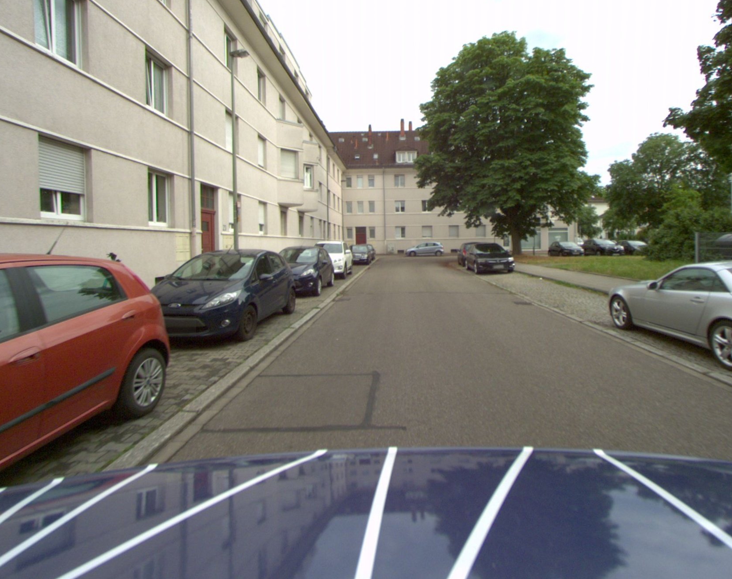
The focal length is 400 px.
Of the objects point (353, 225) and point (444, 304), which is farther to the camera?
point (353, 225)

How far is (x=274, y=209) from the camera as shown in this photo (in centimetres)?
2005

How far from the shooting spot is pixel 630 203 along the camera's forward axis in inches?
1828

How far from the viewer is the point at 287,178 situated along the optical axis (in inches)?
826

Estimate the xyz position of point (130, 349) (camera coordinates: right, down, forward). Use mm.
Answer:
(-1985, 496, 3650)

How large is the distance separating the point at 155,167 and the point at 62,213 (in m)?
2.90

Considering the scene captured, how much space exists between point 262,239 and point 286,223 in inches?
173

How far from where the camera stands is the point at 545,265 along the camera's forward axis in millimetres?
22657

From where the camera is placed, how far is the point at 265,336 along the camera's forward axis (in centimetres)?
760

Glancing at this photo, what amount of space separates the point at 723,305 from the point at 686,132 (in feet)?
30.0

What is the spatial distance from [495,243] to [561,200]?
64.3 feet

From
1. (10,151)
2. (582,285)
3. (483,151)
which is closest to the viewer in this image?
(10,151)

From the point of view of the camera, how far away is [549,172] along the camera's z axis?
2597cm

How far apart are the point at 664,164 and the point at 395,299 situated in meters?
52.7

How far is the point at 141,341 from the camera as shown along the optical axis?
3806 millimetres

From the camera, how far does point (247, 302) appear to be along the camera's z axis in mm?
6691

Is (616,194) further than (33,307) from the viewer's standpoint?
Yes

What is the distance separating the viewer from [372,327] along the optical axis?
27.0 feet

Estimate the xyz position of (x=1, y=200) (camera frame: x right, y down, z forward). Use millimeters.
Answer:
(-5660, -1425, 6584)

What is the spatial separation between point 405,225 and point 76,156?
4083 centimetres

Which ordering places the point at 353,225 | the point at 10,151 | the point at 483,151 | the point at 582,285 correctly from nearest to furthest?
the point at 10,151, the point at 582,285, the point at 483,151, the point at 353,225

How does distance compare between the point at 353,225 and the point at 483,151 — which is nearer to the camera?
the point at 483,151

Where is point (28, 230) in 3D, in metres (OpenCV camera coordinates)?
(-5.60, -1.03, 7.07)
